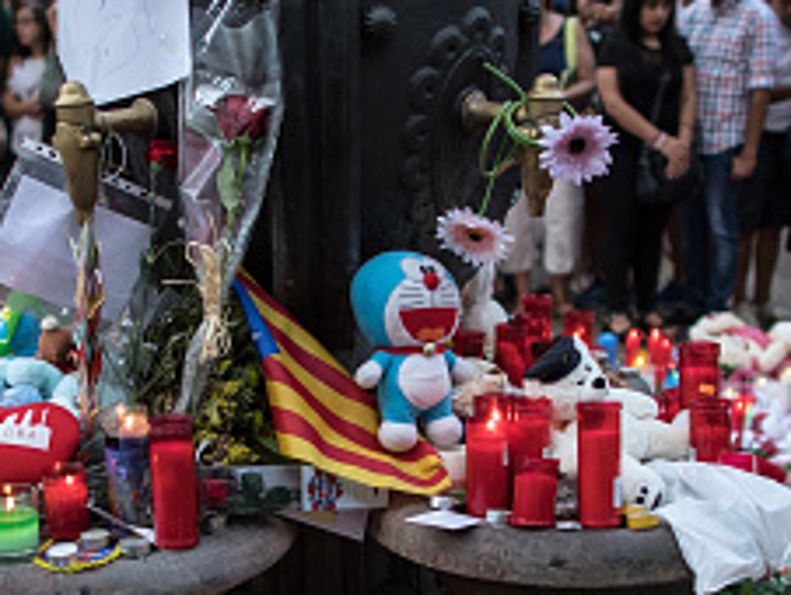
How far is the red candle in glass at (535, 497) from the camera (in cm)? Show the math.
Endpoints: (538, 457), (534, 528)
Physical size ≈ 15.7 cm
Size in the image = √((538 − 534)² + (528 − 457)²) = 71 px
Focal length ≈ 1420 px
Depth = focal length × physical size / size in the image = 1420 × 15.7 / 71 = 314.0 cm
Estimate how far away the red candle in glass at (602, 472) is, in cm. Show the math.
Endpoints: (599, 400), (598, 529)
Physical size ≈ 28.3 cm
Size in the image = √((599 − 598)² + (529 − 400)²) = 129 px
Depth = focal length × physical size / size in the image = 1420 × 28.3 / 129 = 311.5 cm
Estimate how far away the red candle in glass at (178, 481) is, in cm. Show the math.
Endpoints: (171, 413), (178, 550)
Physical size ≈ 29.7 cm
Size in the image = √((178 − 171)² + (550 − 413)²) = 137 px
Depth = focal length × physical size / size in the image = 1420 × 29.7 / 137 = 307.8 cm
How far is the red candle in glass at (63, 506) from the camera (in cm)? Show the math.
Endpoints: (64, 463), (68, 541)
Physical size ≈ 17.4 cm
Size in the image = √((68 − 64)² + (541 − 463)²) = 78 px
Depth = focal length × physical size / size in the image = 1420 × 17.4 / 78 = 316.8 cm
